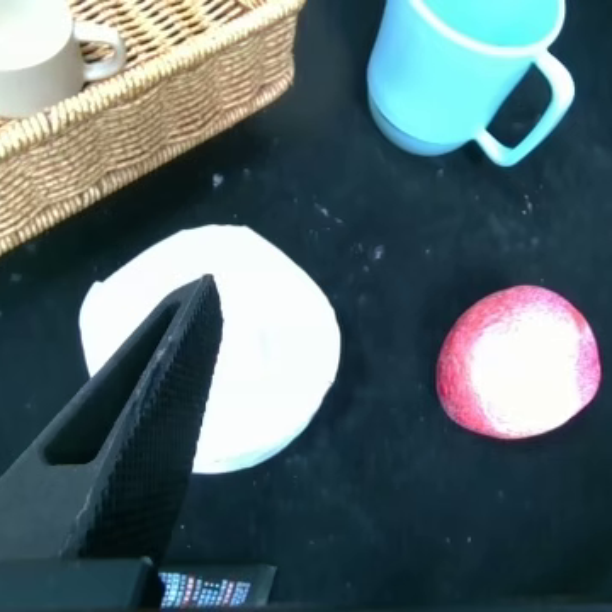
Q: What's the camera's distance to the light blue mug in inches? A rough figure will do.
A: 9 in
Q: gripper aperture needed for the red-pink peach in inches? A rough figure will do.
A: 3 in
Q: How far does the white lid lie from the point of view of this shot in inches? A rough figure will do.
A: 9 in
